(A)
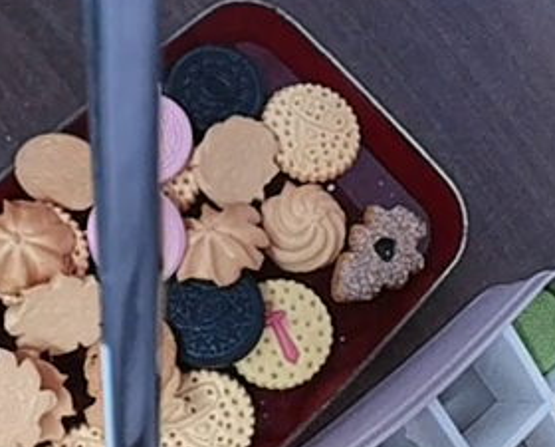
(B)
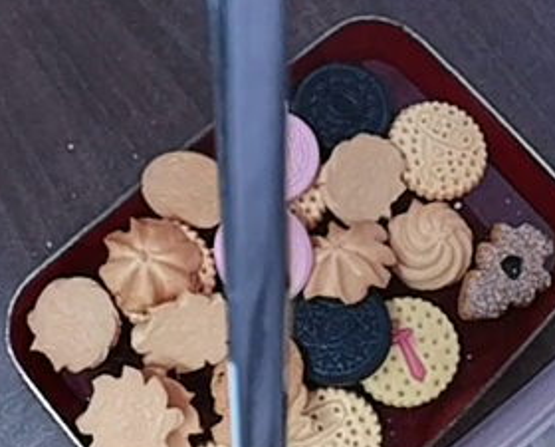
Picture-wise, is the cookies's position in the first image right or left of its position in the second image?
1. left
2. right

1.

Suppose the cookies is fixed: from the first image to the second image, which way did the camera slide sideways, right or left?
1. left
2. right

1.

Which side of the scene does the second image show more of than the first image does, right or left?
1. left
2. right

1.

